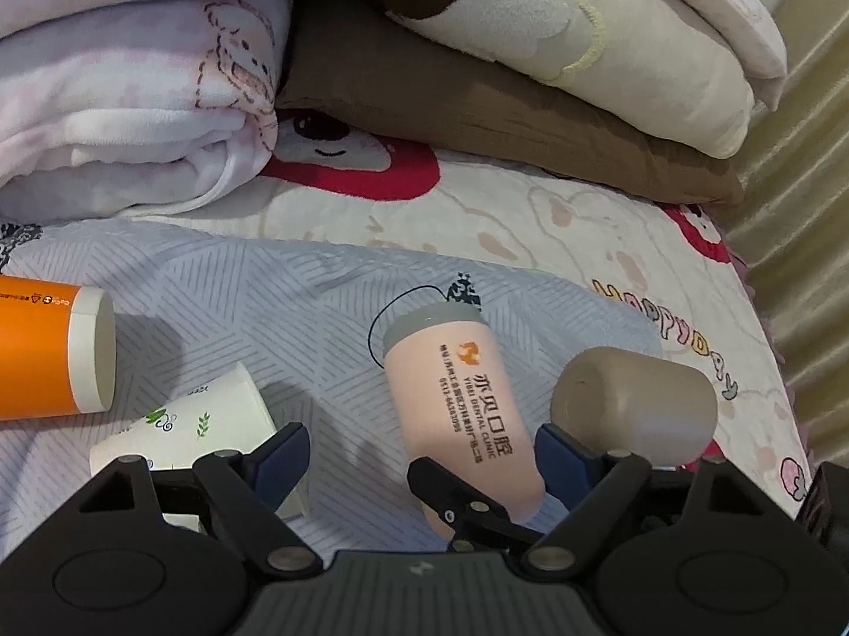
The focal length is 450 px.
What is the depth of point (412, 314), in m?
0.23
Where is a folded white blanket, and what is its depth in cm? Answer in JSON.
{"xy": [97, 102], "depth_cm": 17.2}
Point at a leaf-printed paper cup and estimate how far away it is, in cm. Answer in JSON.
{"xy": [187, 429], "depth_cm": 14.8}
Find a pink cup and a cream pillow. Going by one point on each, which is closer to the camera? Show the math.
Pink cup: at (460, 412), depth ≈ 19.7 cm
Cream pillow: at (591, 37), depth ≈ 30.1 cm
Compare the depths: 19.7 < 30.1
Closer to the camera: pink cup
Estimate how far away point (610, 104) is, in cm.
39.4
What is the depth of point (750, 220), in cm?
82.3
